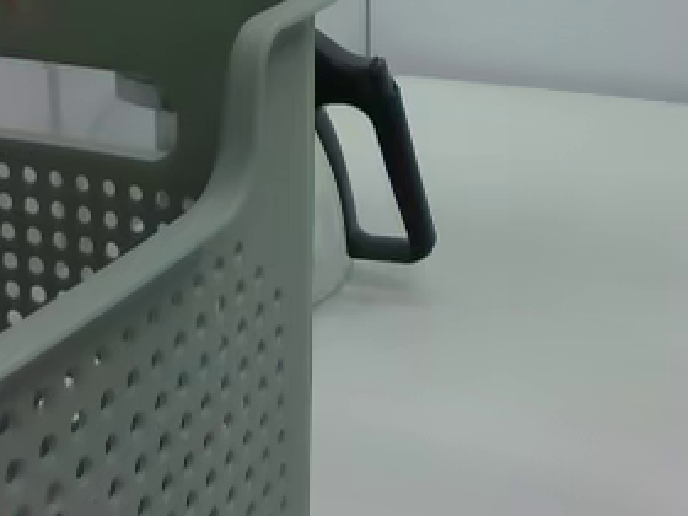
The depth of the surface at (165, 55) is 16.9 inches.
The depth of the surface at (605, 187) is 30.7 inches.
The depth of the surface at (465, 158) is 32.5 inches.
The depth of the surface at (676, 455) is 20.8 inches.
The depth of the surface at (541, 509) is 19.6 inches.
